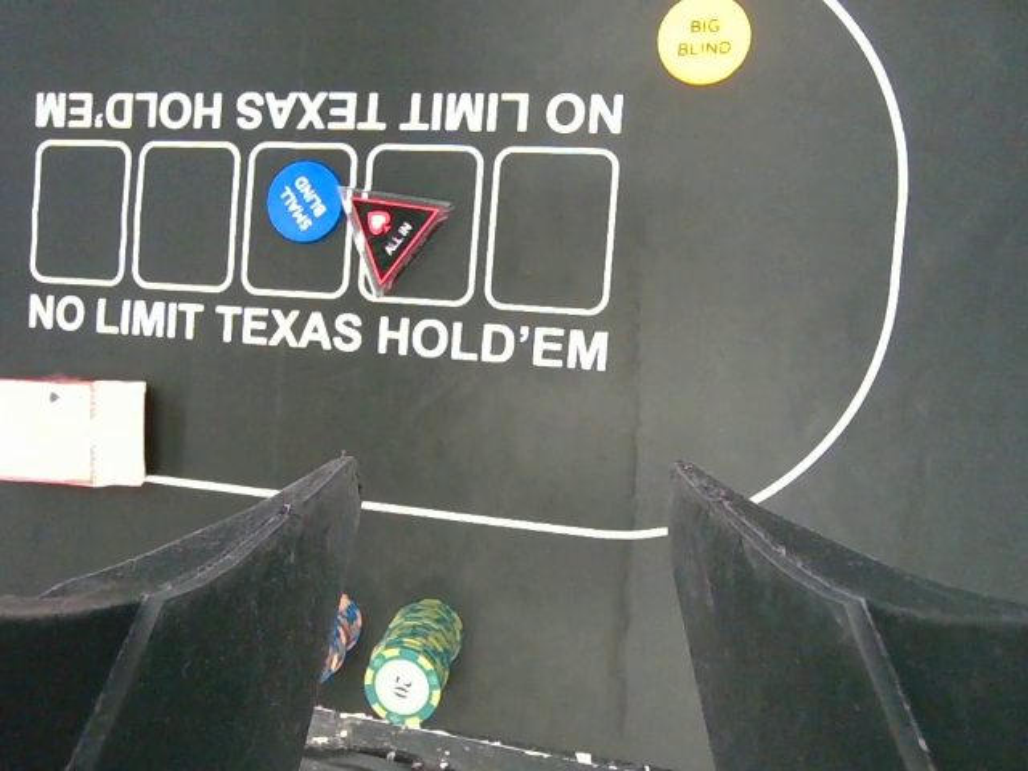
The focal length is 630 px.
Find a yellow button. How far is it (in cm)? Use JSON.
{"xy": [704, 44], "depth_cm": 34.6}
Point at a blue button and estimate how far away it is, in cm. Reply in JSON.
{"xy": [307, 203], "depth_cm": 38.5}
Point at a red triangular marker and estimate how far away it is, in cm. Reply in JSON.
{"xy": [395, 236], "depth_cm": 37.2}
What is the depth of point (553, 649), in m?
0.370
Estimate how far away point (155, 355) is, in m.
0.408
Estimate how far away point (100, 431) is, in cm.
39.2
